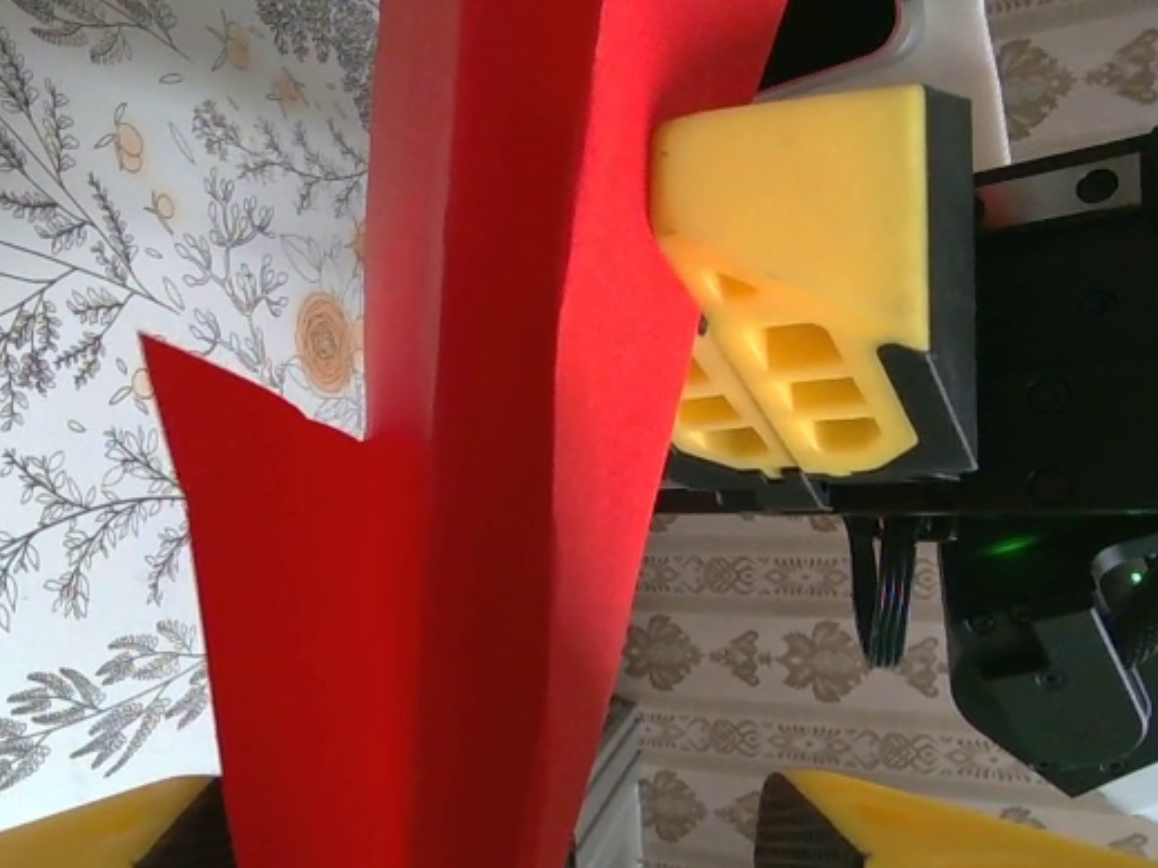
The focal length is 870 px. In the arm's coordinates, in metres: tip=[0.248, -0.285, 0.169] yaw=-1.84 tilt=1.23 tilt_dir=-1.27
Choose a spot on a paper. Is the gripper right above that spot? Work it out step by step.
Paper: pixel (433, 585)
Going straight down, the gripper lands: left of the image
Error right in the image ≈ -0.015 m (as if seen from straight overhead; perspective puts the point's pixel right of the landing spot)
Error up in the image ≈ 0.025 m
Image right, in the arm's axes = (cos(yaw), sin(yaw)) = (cos(-1.84), sin(-1.84)) = (-0.266, -0.964)
Image up, in the arm's axes = (-sin(yaw), cos(yaw)) = (0.964, -0.266)
Move = error right × image right + error up × image up = -0.015 × (-0.266, -0.964) + 0.025 × (0.964, -0.266) = (0.028, 0.008) m
Goal = tip + move = (0.248, -0.285) + (0.028, 0.008) = (0.276, -0.277) m
Length of the move = √(0.028² + 0.008²) = 0.029 m
Lined up (within 0.02 m)? 0.029 ≥ 0.02, so no
